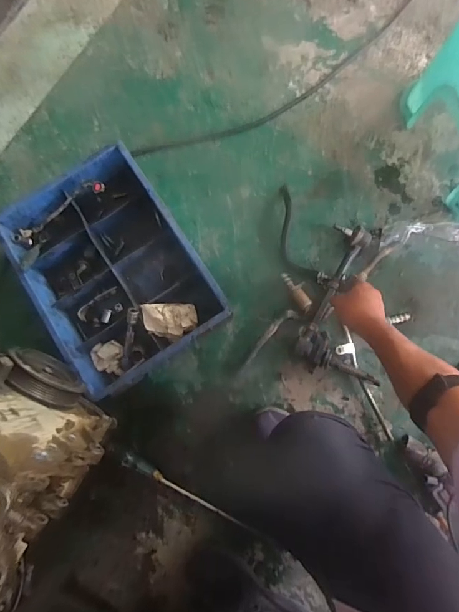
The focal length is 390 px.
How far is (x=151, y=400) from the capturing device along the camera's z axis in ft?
2.653

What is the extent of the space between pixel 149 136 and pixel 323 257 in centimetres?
48.6

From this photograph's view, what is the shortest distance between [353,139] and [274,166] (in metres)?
0.192

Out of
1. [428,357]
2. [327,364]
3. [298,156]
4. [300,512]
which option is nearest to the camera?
[300,512]

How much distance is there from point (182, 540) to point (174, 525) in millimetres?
30

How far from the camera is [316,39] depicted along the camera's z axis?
888 mm

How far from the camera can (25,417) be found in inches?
19.57

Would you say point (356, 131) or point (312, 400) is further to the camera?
point (356, 131)

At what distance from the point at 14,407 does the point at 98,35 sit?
36.03 inches

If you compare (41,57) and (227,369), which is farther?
(41,57)

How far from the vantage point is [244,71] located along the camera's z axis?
0.903 m

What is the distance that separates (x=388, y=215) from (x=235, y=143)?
376mm

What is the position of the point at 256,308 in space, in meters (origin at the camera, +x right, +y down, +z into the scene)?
(0.058, 0.005, 0.828)

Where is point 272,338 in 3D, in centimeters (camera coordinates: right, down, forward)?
(8.9, 6.7, 80.7)

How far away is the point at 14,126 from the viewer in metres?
0.934

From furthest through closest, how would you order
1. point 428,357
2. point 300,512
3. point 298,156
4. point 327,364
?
point 298,156
point 327,364
point 428,357
point 300,512

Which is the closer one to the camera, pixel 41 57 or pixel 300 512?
pixel 300 512

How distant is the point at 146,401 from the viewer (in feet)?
2.671

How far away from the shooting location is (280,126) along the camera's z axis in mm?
872

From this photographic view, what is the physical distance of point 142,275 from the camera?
83.4 centimetres

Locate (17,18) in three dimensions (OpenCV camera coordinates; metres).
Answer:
(-0.523, -0.711, 0.961)

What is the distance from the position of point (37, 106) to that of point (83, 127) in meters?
0.135

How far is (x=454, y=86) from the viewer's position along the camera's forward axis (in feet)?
2.319
